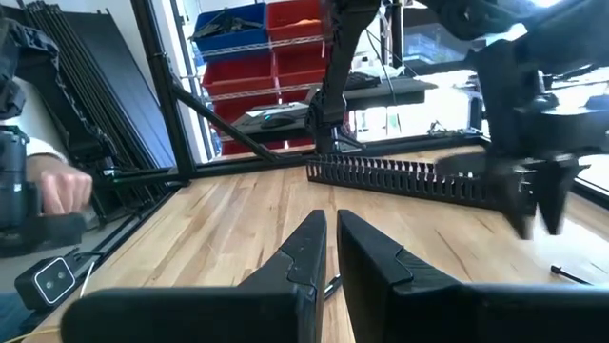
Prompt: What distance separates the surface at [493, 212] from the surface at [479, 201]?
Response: About 0.025 m.

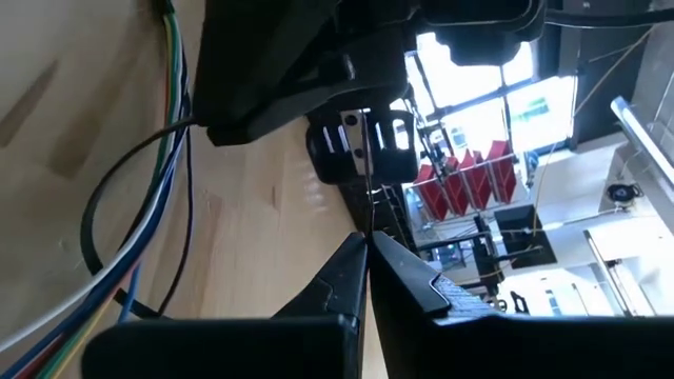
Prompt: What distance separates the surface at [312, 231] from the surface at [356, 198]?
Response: About 0.096 m.

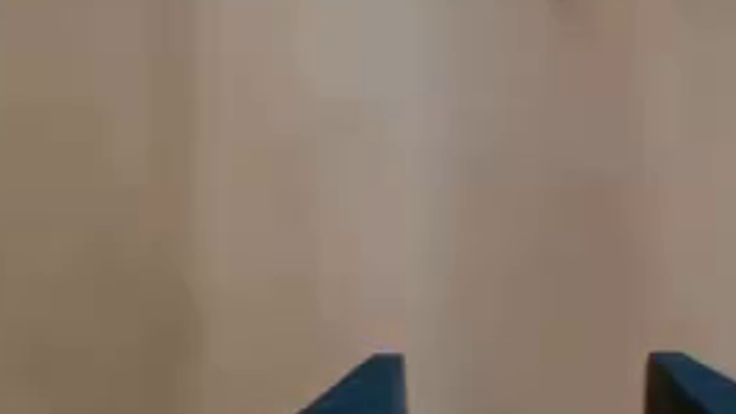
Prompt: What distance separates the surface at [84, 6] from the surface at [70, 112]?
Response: About 0.017 m.

